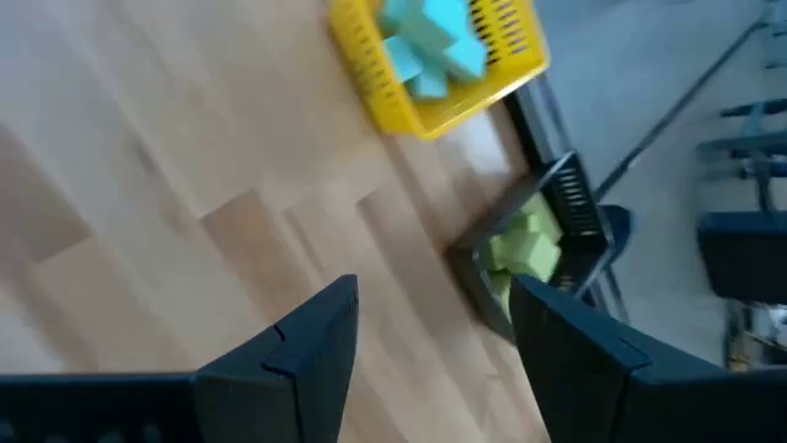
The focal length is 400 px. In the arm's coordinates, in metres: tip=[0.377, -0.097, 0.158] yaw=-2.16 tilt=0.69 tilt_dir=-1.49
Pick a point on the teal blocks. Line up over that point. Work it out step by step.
Teal blocks: at (429, 46)
Going straight down, the gripper lands at: (272, 262)
Gap right in the picture ≈ 0.092 m
Gap up in the picture ≈ 0.148 m
Picture right, in the arm's axes = (cos(yaw), sin(yaw)) = (cos(-2.16), sin(-2.16)) = (-0.556, -0.831)
Picture up, in the arm's axes = (-sin(yaw), cos(yaw)) = (0.831, -0.556)
Move = gap right · picture right + gap up · picture up = 0.092 · (-0.556, -0.831) + 0.148 · (0.831, -0.556) = (0.072, -0.159) m
Target = tip + move = (0.377, -0.097) + (0.072, -0.159) = (0.449, -0.256) m
Length of the move = √(0.072² + (-0.159)²) = 0.175 m
Lined up already (within 0.02 m)? 0.175 ≥ 0.02, so no
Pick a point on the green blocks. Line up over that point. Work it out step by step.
Green blocks: at (526, 246)
Going straight down, the gripper lands at: (272, 262)
Gap right in the picture ≈ 0.179 m
Gap up in the picture ≈ 0.010 m
Picture right, in the arm's axes = (cos(yaw), sin(yaw)) = (cos(-2.16), sin(-2.16)) = (-0.556, -0.831)
Picture up, in the arm's axes = (-sin(yaw), cos(yaw)) = (0.831, -0.556)
Move = gap right · picture right + gap up · picture up = 0.179 · (-0.556, -0.831) + 0.010 · (0.831, -0.556) = (-0.091, -0.154) m
Target = tip + move = (0.377, -0.097) + (-0.091, -0.154) = (0.286, -0.251) m
Length of the move = √((-0.091)² + (-0.154)²) = 0.179 m
Lined up already (within 0.02 m)? 0.179 ≥ 0.02, so no
